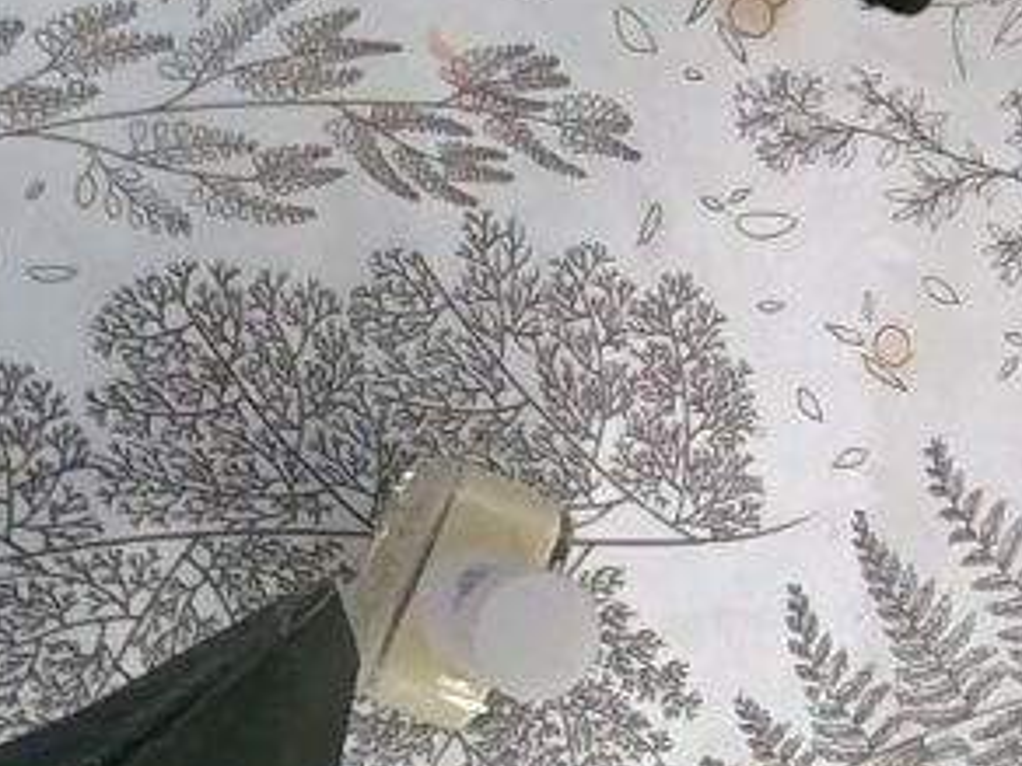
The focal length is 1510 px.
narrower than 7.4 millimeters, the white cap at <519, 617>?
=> No.
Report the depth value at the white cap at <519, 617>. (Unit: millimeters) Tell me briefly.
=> 178 millimeters from the camera.
